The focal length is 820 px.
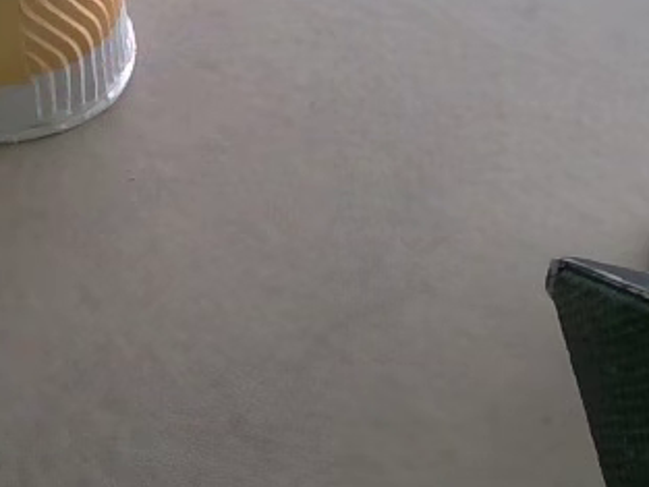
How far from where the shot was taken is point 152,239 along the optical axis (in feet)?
0.599

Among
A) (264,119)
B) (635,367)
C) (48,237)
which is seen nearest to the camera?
(635,367)

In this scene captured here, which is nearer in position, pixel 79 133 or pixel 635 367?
pixel 635 367

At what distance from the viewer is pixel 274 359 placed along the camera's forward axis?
0.560ft

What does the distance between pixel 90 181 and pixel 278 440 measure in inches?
2.98

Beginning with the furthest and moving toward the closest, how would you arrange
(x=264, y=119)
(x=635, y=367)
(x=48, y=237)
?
(x=264, y=119)
(x=48, y=237)
(x=635, y=367)

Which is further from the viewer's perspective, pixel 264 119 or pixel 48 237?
pixel 264 119

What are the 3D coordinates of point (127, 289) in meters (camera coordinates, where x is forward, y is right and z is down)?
(0.174, -0.043, 0.010)

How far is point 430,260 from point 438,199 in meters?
0.018

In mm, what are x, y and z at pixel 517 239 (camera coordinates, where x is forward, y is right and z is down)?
(201, 44, -1)

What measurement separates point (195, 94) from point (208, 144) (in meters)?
0.017

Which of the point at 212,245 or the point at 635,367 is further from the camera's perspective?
the point at 212,245

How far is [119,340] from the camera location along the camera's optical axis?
167 millimetres

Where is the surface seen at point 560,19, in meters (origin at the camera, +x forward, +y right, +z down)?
(0.251, 0.068, -0.066)

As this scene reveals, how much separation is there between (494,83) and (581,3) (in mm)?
50

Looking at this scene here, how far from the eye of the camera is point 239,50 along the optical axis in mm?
222

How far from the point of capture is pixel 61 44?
0.181 m

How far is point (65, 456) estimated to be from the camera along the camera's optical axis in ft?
0.495

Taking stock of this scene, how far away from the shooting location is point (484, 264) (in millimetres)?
194

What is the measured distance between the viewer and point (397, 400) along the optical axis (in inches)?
6.72

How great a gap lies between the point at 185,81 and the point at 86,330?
0.254 ft

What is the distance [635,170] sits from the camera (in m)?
0.220
